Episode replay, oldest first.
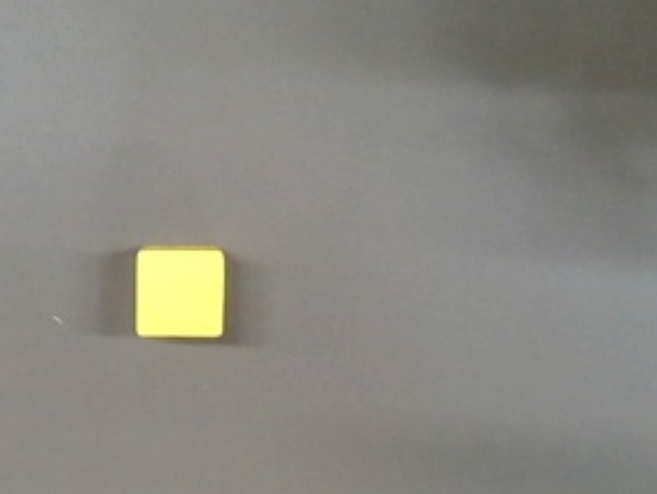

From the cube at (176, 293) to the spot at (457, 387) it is 0.196 m.
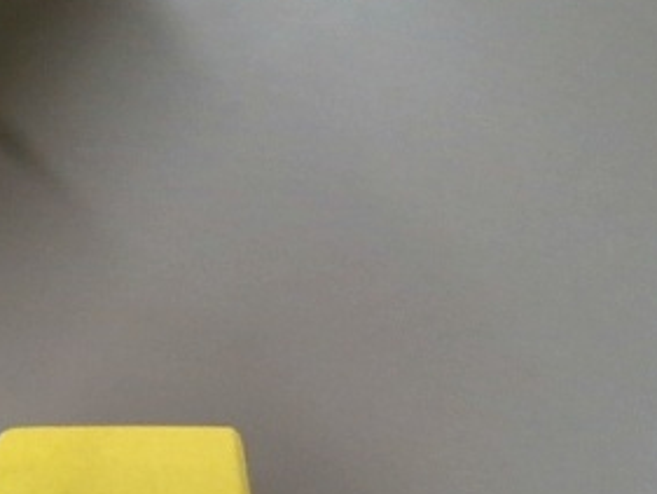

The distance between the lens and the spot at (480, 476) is 0.430 m.
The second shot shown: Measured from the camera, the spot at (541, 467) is 0.431 m away.
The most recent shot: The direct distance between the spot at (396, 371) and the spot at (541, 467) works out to 0.080 m.
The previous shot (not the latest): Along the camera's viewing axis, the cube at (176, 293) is 0.509 m out.
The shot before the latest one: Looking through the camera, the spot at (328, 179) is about 0.571 m away.
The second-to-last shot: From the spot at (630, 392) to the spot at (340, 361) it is 0.186 m.
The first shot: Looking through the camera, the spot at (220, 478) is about 0.570 m away.
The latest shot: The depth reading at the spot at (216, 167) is 0.414 m.
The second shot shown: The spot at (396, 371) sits 0.425 m from the camera.
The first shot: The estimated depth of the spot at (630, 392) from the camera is 0.609 m.
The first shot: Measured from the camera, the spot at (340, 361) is 0.578 m away.
